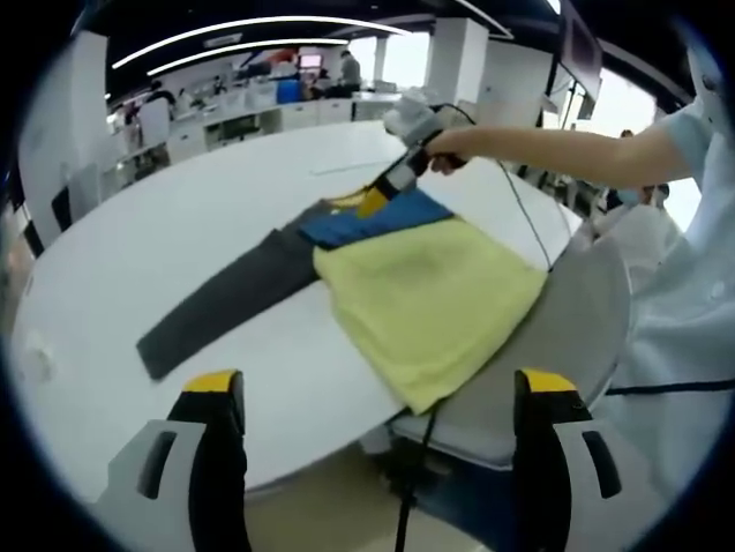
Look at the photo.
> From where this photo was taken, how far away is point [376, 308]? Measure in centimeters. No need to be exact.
33 cm.
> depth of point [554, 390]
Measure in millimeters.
72 mm.
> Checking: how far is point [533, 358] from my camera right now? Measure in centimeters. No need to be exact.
28 cm.
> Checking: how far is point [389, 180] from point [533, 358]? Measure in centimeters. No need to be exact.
32 cm.
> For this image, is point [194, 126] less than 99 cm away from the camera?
Nope.
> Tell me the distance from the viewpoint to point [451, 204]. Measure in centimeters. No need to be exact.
55 cm.
